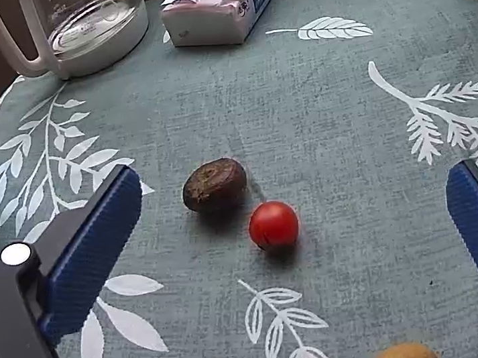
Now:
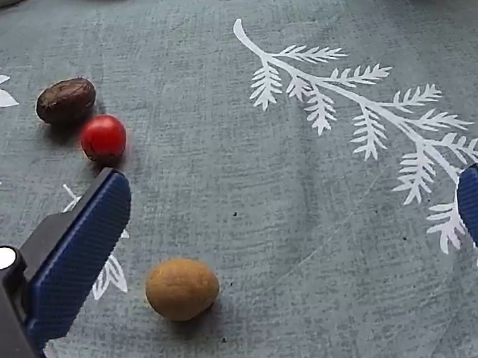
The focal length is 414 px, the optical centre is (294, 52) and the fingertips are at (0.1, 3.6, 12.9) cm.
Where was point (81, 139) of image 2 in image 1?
[246, 228]
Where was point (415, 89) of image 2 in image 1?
out of view
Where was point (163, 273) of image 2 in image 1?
out of view
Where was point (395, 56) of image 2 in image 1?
out of view
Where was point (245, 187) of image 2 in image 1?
[434, 253]
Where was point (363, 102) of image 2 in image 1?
out of view
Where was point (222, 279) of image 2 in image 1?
[435, 351]
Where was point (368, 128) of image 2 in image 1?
out of view
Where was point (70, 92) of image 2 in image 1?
[220, 179]
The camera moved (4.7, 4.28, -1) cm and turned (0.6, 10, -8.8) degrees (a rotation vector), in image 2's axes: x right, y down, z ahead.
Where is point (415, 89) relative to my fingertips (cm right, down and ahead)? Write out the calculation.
Match in image 1: out of view, so can't triangulate
Depth ~ 26.2 cm
Right of the camera ~ 8.0 cm
Down from the camera ~ 2.4 cm
From the fingertips = (right, down, depth) - fingertips = (8.0, 2.4, 26.2) - (0.1, 3.6, 12.9) = (7.9, -1.2, 13.3) cm
Would closing now pinch that exact spot? no
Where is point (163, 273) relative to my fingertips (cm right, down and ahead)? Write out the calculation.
Match in image 1: out of view, so can't triangulate
Depth ~ 13.6 cm
Right of the camera ~ -5.0 cm
Down from the camera ~ 8.5 cm
From the fingertips = (right, down, depth) - fingertips = (-5.0, 8.5, 13.6) - (0.1, 3.6, 12.9) = (-5.1, 4.9, 0.7) cm
Would closing now pinch that exact spot? no
